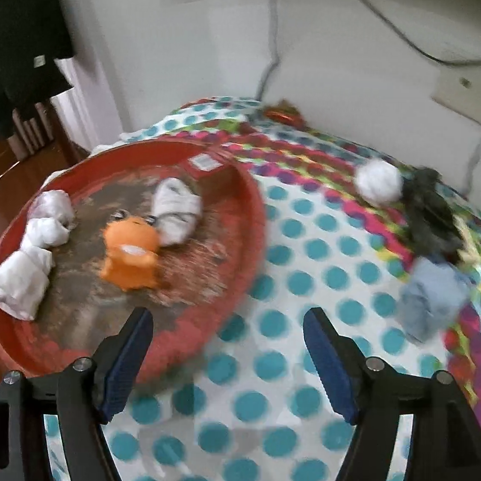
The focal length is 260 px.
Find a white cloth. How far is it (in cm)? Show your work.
Pixel: (177, 208)
Opposite edges: (151, 214), (201, 207)
Span in the image = √((201 − 151)² + (214 − 207)²) = 50 px
True span ≈ 4.9 cm
Depth = focal length × true span ÷ span in the image = 260 × 4.9 ÷ 50 = 25.5 cm
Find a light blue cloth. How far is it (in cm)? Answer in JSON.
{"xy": [436, 293], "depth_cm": 13.9}
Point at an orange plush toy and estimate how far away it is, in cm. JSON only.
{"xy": [132, 240], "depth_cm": 21.7}
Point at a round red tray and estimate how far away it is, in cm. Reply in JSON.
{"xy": [30, 347], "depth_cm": 18.9}
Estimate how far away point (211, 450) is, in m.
0.14
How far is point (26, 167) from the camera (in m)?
1.83
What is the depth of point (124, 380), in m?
0.07
